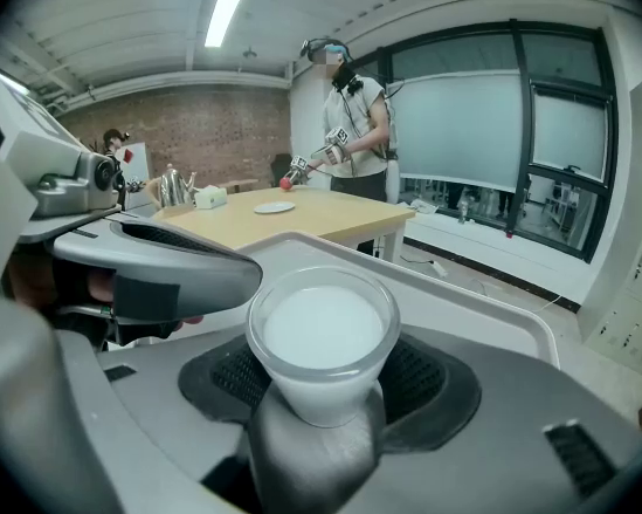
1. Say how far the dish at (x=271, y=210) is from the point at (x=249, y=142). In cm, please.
About 311.7 centimeters.
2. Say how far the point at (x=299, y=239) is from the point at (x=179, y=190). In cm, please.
About 75.7 centimeters.
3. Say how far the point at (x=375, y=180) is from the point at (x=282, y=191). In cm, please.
About 58.0 centimeters.
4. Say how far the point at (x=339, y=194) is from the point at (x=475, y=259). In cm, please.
About 152.3 centimeters.
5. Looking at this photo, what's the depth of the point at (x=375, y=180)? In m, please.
About 0.955 meters.
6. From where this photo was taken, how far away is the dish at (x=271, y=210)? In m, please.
It's 0.594 meters away.
